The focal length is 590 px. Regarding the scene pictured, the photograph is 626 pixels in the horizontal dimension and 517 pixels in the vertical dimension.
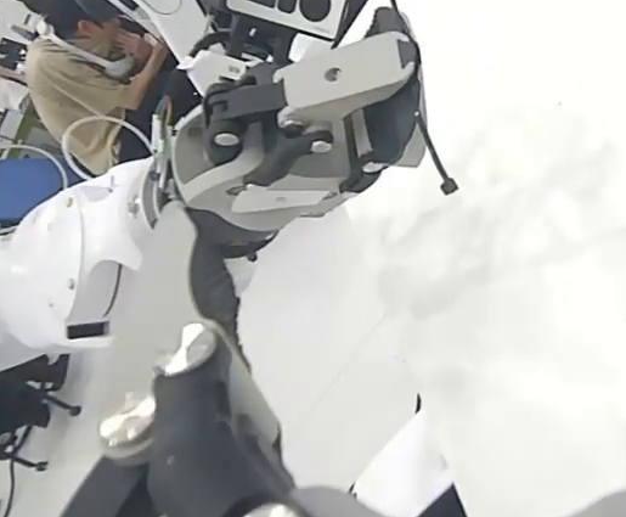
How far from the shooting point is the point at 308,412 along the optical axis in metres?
2.080

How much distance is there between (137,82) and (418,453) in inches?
74.74

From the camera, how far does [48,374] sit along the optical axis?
4549 millimetres

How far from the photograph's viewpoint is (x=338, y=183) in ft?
0.809

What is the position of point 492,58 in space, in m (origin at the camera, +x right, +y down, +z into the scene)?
(0.129, -0.144, 0.365)

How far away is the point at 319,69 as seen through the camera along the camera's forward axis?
0.642ft

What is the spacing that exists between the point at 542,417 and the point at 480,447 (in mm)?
44

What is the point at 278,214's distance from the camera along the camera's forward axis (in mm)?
272

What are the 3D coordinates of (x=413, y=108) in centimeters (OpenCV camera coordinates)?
(3.7, -5.3, 18.9)

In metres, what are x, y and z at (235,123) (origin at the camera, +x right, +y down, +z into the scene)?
(-0.025, -0.050, 0.213)

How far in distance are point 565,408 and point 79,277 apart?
0.260 meters

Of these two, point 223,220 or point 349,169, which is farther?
point 223,220

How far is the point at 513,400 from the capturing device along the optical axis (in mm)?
285

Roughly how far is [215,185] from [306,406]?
1.927m

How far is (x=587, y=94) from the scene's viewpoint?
0.929ft

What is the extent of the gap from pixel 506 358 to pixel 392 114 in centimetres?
16.5

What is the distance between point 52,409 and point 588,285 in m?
4.845

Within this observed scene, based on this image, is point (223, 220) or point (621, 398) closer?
point (621, 398)

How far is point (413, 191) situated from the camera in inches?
16.04

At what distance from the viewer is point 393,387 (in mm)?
1694
